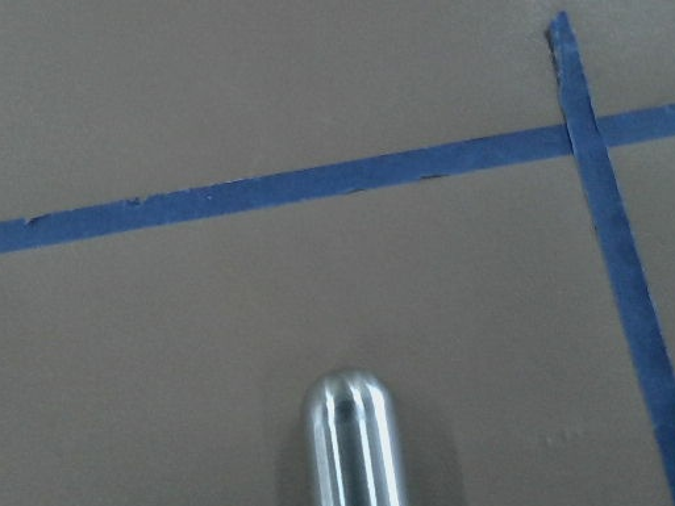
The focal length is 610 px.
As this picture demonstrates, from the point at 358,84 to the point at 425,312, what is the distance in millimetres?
73

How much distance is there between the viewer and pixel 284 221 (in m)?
0.179

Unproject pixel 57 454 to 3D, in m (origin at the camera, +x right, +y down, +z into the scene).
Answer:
(-0.076, 0.055, 0.166)

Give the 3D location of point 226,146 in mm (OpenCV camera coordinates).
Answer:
(-33, -32, 185)

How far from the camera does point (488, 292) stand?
0.172 meters

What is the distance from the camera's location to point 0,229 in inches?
7.16

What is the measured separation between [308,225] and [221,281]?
0.030m

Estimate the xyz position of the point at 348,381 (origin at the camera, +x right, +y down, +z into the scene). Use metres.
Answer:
(0.003, 0.033, 0.154)

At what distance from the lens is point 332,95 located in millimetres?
188

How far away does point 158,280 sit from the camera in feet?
0.578

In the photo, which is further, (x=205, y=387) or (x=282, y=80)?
(x=282, y=80)

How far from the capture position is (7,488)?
0.165 m

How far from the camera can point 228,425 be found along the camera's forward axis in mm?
166

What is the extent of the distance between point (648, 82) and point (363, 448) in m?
0.137

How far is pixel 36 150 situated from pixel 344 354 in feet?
0.370

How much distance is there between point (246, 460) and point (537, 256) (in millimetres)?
98

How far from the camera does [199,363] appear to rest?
0.170m

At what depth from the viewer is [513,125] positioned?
18.3 cm

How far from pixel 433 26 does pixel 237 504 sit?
0.151m
